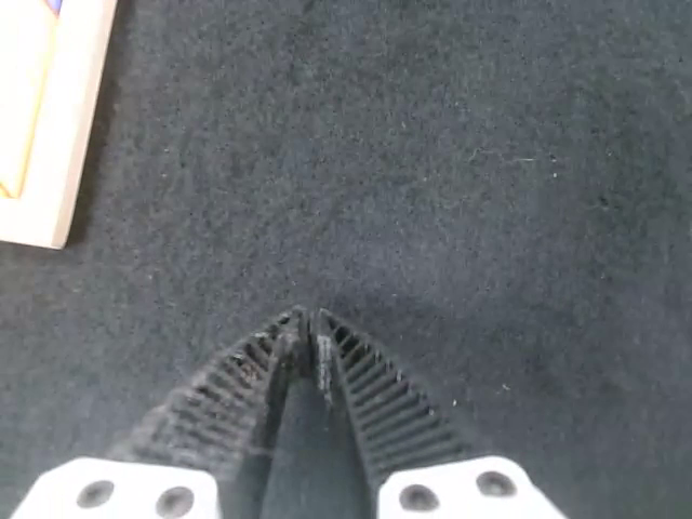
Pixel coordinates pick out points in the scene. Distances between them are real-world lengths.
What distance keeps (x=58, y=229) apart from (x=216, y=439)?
8.4 centimetres

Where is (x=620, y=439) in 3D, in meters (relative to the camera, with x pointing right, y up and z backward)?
(0.080, -0.054, -0.140)

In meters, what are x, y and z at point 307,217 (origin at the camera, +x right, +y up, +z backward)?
(-0.009, 0.010, -0.144)

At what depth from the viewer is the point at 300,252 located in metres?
0.140

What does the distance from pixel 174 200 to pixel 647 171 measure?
0.145 metres

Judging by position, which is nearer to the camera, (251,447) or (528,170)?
(251,447)

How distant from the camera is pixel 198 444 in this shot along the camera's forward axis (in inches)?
3.31

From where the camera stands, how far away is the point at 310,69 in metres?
0.149

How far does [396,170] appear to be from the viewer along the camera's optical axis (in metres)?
0.149

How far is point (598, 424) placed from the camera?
0.140 m

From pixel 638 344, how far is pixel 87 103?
0.172 meters

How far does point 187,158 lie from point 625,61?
139 millimetres

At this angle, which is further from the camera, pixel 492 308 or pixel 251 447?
pixel 492 308

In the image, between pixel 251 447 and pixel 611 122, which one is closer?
pixel 251 447

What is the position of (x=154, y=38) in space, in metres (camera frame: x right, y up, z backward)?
(-0.055, 0.063, -0.146)

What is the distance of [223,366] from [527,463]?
0.302ft

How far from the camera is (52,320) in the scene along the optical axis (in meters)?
0.140

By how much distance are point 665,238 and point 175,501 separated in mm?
153

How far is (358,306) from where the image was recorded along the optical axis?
139mm

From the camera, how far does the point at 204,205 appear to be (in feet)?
0.478

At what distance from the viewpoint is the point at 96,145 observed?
143 mm
